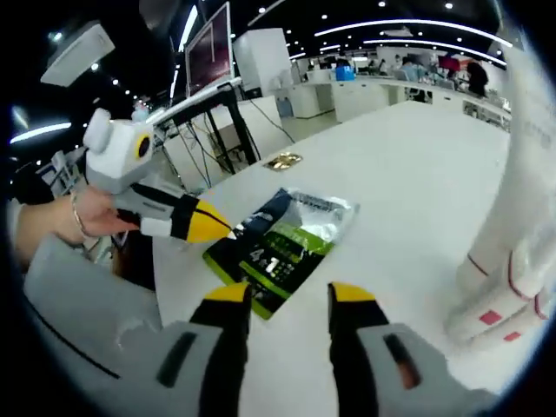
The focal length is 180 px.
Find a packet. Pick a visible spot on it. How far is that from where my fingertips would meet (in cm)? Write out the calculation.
Where the fingertips would meet: pixel (303, 278), depth ≈ 12.8 cm
Packet: pixel (284, 161), depth ≈ 34.9 cm
Forward = object depth - fingertip depth = 34.9 - 12.8 = 22.1 cm
Right of the fingertips ≈ -1.8 cm
Down from the fingertips ≈ -13.9 cm
Distance = √(forward² + right² + down²) = √(22.1² + (-1.8)² + (-13.9)²) = 26.2 cm
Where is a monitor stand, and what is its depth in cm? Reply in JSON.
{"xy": [213, 95], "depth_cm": 33.6}
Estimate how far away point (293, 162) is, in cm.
33.6
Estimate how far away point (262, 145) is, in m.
1.927
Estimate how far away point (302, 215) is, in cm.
21.6
